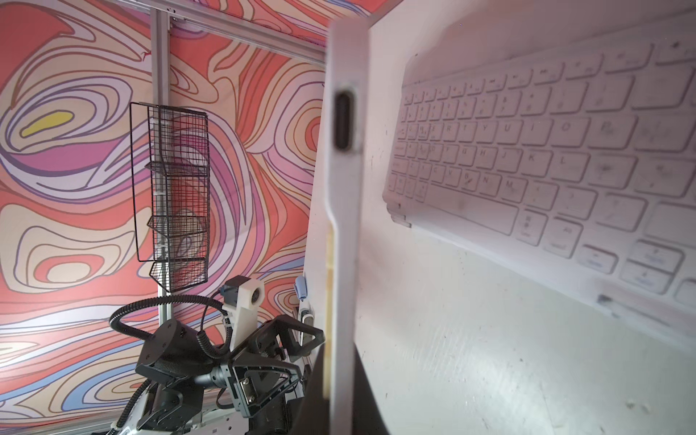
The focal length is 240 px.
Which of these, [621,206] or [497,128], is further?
[497,128]

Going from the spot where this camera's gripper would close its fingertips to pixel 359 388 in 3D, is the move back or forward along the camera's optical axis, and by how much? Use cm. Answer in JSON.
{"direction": "back", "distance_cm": 2.6}

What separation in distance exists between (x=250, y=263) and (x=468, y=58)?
680 millimetres

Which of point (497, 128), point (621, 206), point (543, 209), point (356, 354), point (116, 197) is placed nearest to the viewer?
point (356, 354)

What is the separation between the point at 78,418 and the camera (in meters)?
0.658

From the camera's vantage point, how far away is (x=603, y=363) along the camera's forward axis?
0.142 m

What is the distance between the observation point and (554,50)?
0.156 m

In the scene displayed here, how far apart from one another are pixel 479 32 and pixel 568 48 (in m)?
0.102

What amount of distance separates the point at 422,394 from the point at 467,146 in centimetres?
24.5

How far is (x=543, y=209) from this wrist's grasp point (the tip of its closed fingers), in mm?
149

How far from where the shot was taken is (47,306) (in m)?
0.570

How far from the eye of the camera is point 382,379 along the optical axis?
1.097ft

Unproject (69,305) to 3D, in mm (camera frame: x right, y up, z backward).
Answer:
(-643, -199, -585)

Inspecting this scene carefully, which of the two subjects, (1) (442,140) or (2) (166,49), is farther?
(2) (166,49)

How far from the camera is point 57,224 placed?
54.0 cm

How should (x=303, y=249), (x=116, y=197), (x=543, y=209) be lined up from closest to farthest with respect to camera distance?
(x=543, y=209) → (x=116, y=197) → (x=303, y=249)

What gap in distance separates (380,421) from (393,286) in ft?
0.908

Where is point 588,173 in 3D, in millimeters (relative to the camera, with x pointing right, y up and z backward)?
(136, 22, -132)

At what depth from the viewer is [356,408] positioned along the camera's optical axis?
63mm

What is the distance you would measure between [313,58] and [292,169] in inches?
10.67

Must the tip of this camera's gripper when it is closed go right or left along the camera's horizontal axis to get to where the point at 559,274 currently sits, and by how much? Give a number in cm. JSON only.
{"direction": "right", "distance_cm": 12.9}

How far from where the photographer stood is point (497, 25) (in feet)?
0.695

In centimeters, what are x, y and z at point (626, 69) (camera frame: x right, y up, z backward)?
(14.7, 7.0, -12.3)

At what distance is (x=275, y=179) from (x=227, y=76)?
0.255 m

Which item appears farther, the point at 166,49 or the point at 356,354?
the point at 166,49

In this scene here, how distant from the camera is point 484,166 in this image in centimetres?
19.2

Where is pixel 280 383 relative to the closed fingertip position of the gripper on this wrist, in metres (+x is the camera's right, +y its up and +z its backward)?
(-0.069, -0.137, -0.200)
